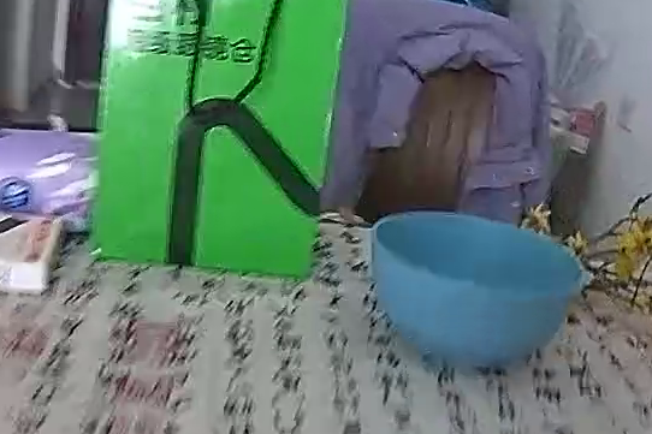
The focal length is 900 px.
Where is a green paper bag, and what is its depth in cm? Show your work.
Location: (227, 5)
Edge pixels: (103, 78), (334, 101)
Size in pixels = sqrt((334 - 103)**2 + (101 - 78)**2) = 232 px
Actual size ~ 17.1 cm
Depth = focal length * actual size / size in pixels = 900 * 17.1 / 232 = 66.3 cm
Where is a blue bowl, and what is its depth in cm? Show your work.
Location: (475, 293)
Edge pixels: (372, 272), (566, 311)
Size in pixels = sqrt((566 - 372)**2 + (311 - 272)**2) = 198 px
Actual size ~ 12.6 cm
Depth = focal length * actual size / size in pixels = 900 * 12.6 / 198 = 57.3 cm
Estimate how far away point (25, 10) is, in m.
3.855
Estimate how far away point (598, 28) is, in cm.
226.9
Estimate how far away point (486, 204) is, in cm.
131.7
